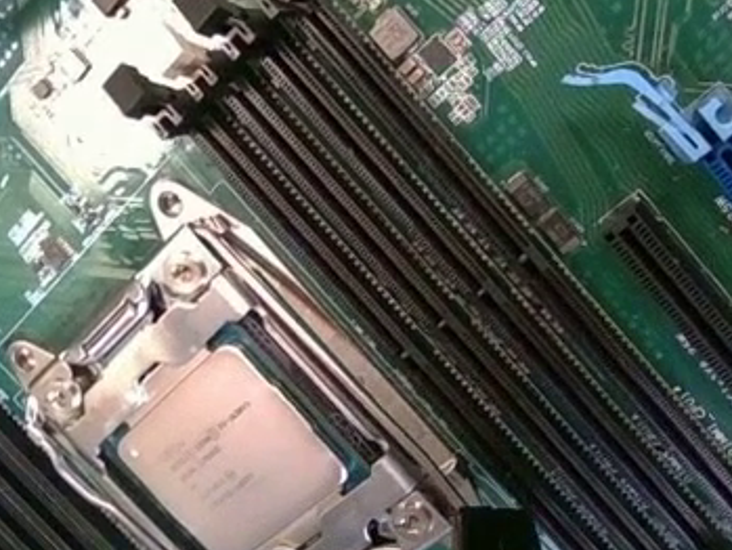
How far does the spot at pixel column 177, row 91 lie from the point of view of this shot? Tell me briefly. Estimated at 15.7 cm.
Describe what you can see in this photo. A green circuit board fills the view, with a processor held in a metal frame at the lower left. Long dark slots run diagonally across the middle, and a blue plastic part sits at the upper right. Bright light glares off the board at the upper left.
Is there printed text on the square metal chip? Yes, several lines of it.
How do the spot at pixel column 187, row 221 and the spot at pixel column 359, row 64 compare, which is closer to the camera? Reply in plain English. The spot at pixel column 359, row 64, by the look of it.
Estimate how far from the lens the spot at pixel column 179, row 223 is. Tell me briefly. Maybe 17.5 cm.
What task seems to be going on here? Someone or something seems to be assembling or servicing a computer motherboard.
